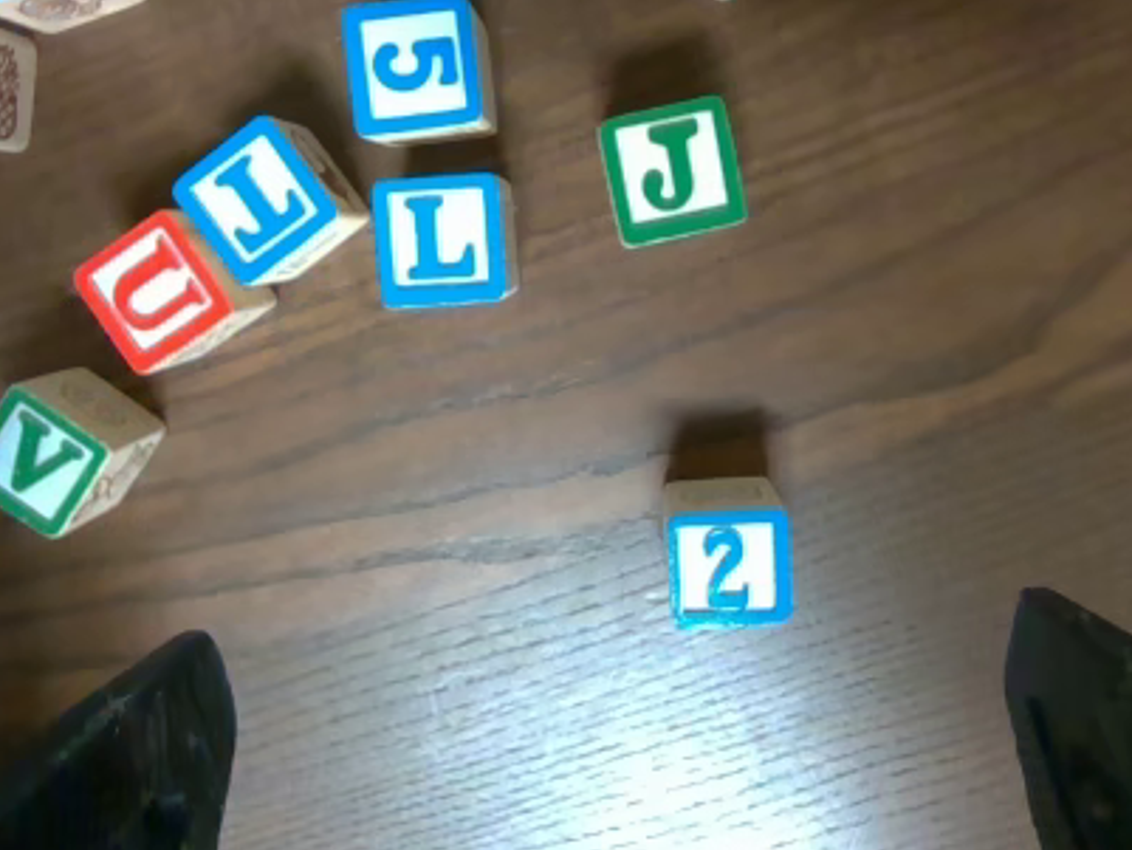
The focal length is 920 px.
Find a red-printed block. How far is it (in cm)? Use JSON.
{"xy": [170, 306], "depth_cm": 22.0}
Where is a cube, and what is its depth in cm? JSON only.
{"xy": [724, 515], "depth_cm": 22.3}
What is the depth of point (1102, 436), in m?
0.248
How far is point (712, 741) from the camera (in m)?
0.263
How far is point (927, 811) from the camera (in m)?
0.264
